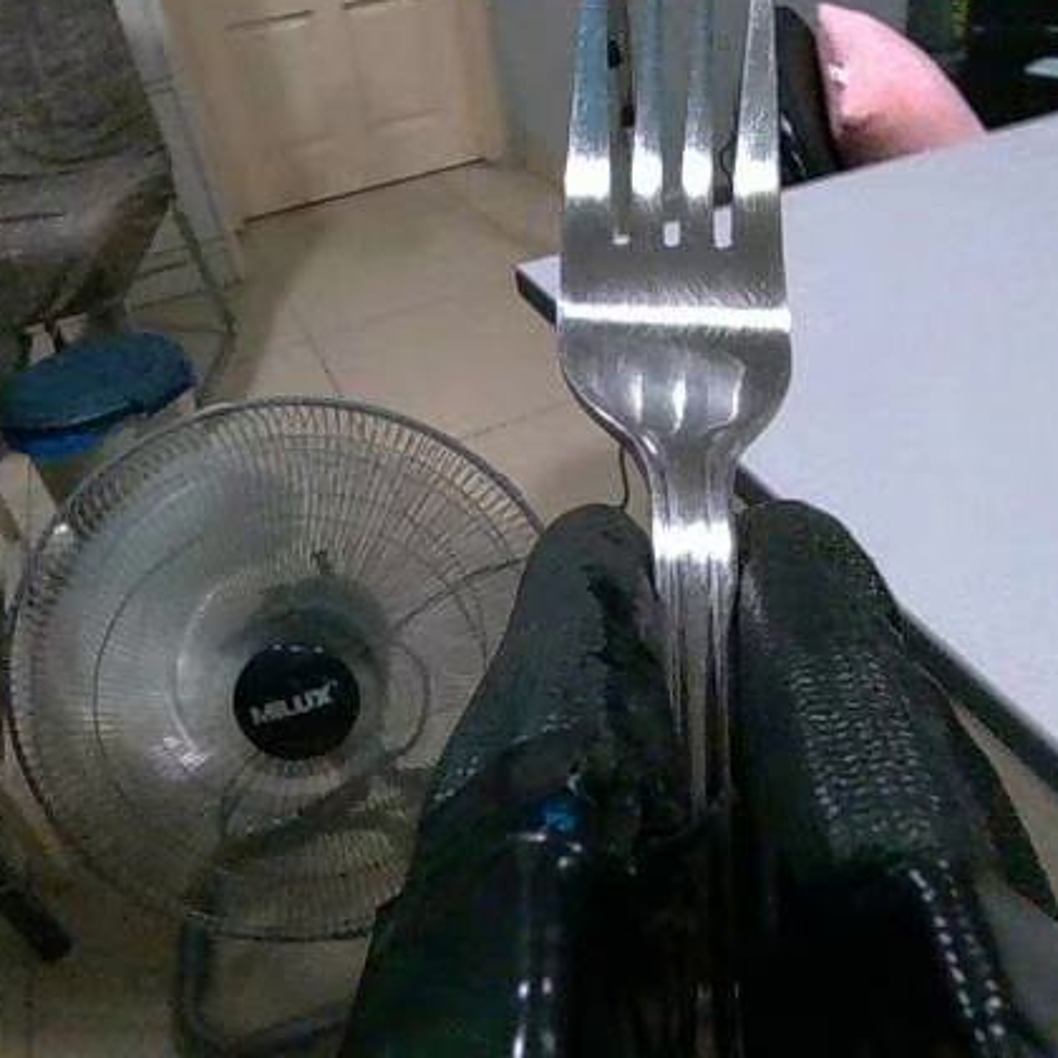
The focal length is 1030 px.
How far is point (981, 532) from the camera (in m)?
0.311
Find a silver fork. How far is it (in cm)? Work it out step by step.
Position in the image: (671, 328)
Endpoints: (561, 360), (790, 349)
Span in pixels = sqrt((790 - 561)^2 + (360 - 349)^2) = 229 px
Physical span ≈ 2.5 cm
Distance = focal length * physical span / span in pixels = 1030 * 2.5 / 229 = 11.2 cm
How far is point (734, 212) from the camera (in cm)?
11.6
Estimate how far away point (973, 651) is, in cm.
27.2
